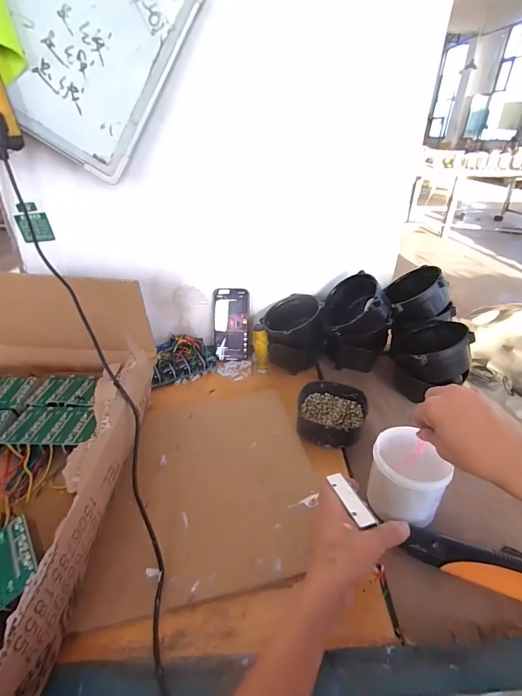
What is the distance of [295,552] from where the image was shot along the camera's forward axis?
1.421 ft

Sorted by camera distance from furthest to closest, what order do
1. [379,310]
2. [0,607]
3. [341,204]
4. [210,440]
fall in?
[341,204], [379,310], [210,440], [0,607]

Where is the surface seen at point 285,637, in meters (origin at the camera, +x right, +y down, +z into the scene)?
(0.021, 0.247, 0.300)

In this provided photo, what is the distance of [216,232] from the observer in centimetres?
75.1

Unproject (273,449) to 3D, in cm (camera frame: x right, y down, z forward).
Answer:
(2.0, 16.8, 58.2)

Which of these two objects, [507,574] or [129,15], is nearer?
[507,574]

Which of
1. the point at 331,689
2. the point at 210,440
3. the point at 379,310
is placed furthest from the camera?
the point at 379,310

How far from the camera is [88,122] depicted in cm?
57.0

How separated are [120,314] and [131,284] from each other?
0.06 meters

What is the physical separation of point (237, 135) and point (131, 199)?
0.24 m

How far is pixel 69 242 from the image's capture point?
28.89 inches

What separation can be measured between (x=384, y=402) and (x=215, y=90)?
2.129 feet

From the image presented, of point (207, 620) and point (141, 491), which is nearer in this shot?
point (207, 620)

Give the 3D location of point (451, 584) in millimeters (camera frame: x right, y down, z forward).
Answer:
(232, 287, 427)

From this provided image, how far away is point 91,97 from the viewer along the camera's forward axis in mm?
557

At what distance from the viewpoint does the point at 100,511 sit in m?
0.41

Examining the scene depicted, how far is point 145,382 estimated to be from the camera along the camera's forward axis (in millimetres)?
571

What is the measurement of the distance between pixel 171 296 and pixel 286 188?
0.34 meters

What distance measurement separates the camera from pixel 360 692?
0.34 metres

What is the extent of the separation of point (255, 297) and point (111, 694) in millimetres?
664

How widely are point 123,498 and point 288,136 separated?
694 millimetres

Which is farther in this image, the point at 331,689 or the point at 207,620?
the point at 207,620

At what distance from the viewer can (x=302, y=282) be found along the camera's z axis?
807mm
